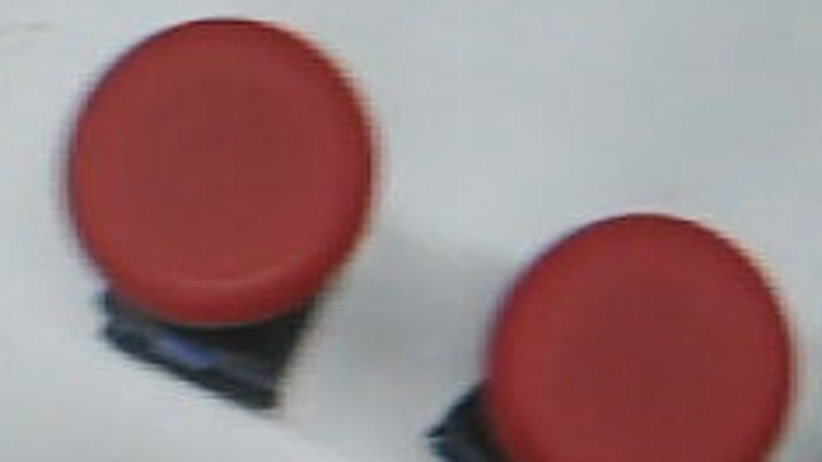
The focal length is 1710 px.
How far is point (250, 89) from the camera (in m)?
0.210
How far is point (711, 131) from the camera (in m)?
0.292
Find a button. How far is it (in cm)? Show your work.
Position in the image: (222, 152)
Edges: (68, 171), (372, 171)
Span in pixels = 372 - 68 = 304 px
True span ≈ 3.7 cm
Distance = focal length × true span / span in pixels = 1710 × 3.7 / 304 = 20.8 cm
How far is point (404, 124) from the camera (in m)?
0.288
